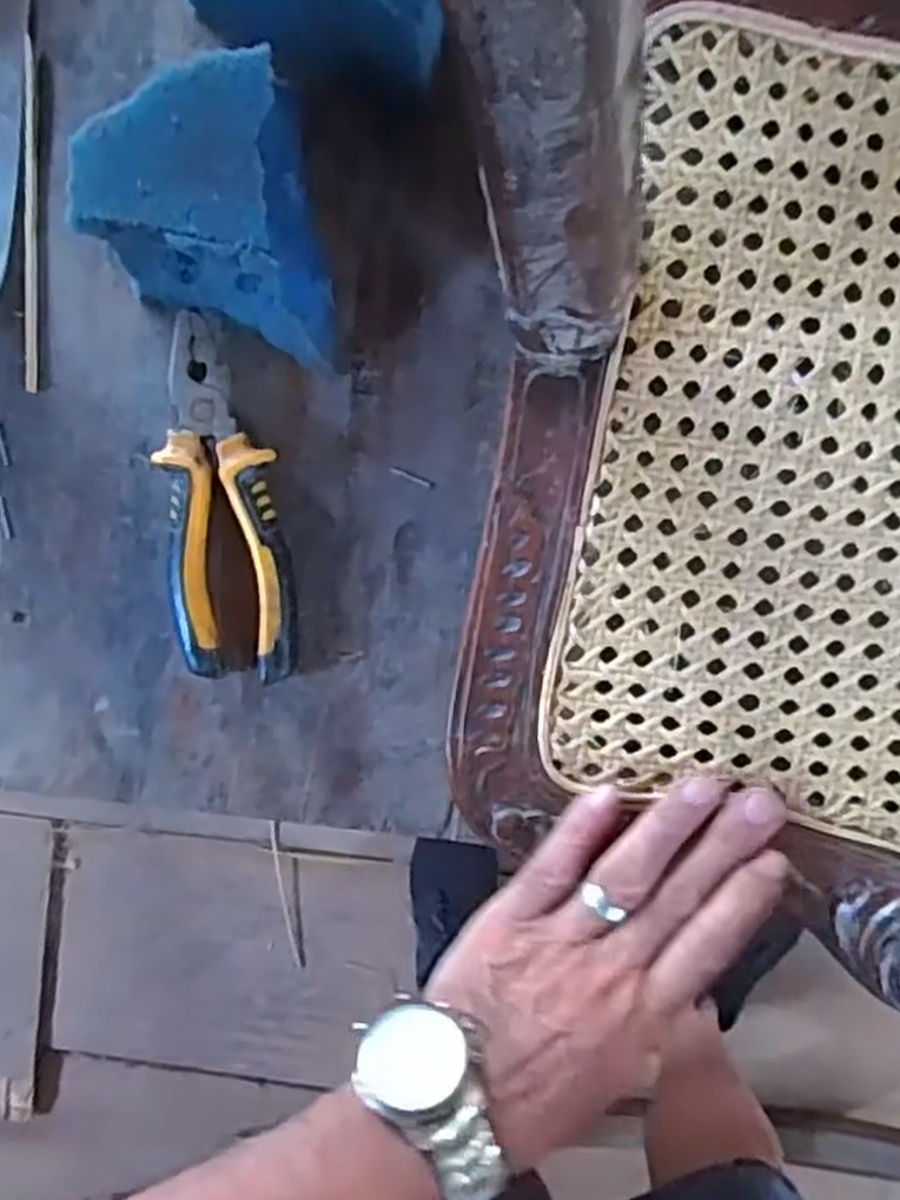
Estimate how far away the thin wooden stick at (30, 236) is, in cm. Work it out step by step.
Edges: (32, 40), (30, 393)
True size across the line of sight ≈ 16.0 cm
Size in the image = √((32 − 30)² + (393 − 40)²) = 353 px
Focal length ≈ 910 px
Depth = focal length × true size ÷ size in the image = 910 × 16.0 ÷ 353 = 41.2 cm
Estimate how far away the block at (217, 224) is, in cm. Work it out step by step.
Edges: (266, 45), (266, 341)
True size across the line of sight ≈ 12.6 cm
Size in the image = 341 − 45 = 296 px
Depth = focal length × true size ÷ size in the image = 910 × 12.6 ÷ 296 = 38.7 cm
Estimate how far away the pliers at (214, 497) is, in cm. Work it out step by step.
Edges: (191, 311), (242, 669)
True size across the line of sight ≈ 16.1 cm
Size in the image = √((242 − 191)² + (669 − 311)²) = 362 px
Depth = focal length × true size ÷ size in the image = 910 × 16.1 ÷ 362 = 40.5 cm
